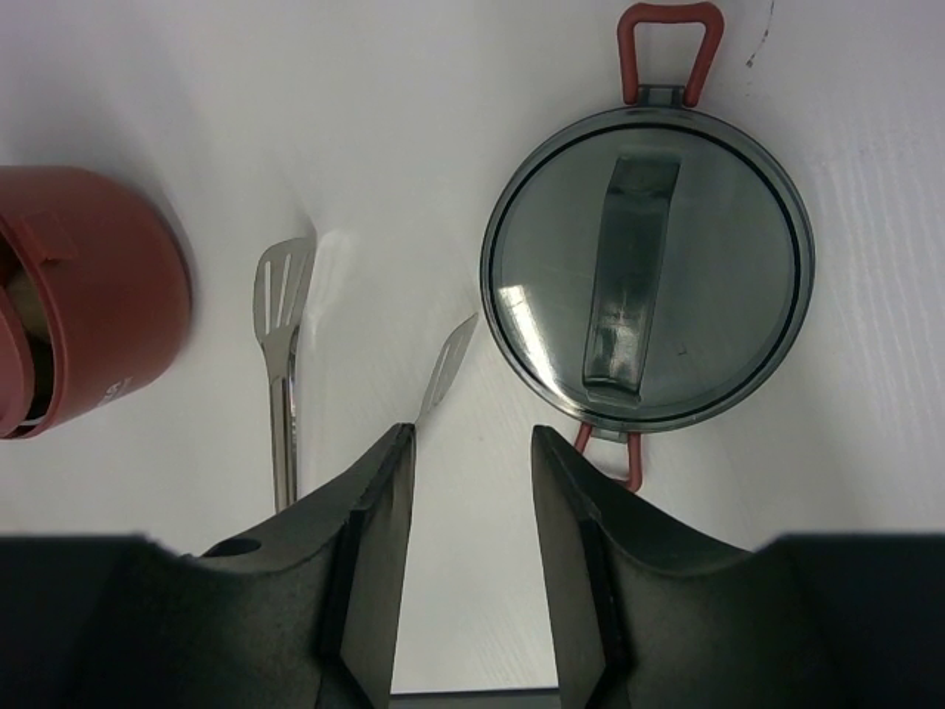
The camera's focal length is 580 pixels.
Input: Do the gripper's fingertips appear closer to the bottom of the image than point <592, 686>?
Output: No.
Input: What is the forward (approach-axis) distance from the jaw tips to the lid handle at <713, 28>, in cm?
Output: 14.9 centimeters.
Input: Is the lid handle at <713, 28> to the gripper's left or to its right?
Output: Right.
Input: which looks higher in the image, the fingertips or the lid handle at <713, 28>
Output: The lid handle at <713, 28>.
